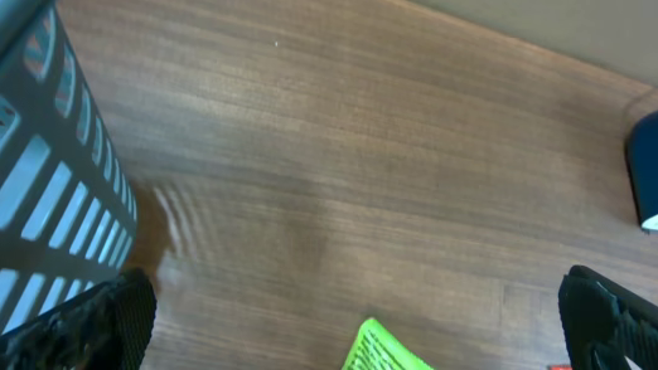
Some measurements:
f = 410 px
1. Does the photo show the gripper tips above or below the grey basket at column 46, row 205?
In the photo, the gripper tips are below the grey basket at column 46, row 205.
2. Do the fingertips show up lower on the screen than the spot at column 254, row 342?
No.
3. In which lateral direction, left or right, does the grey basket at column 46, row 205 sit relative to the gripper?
Left, that's it.
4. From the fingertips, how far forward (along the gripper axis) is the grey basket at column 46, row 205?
Around 2 in forward.
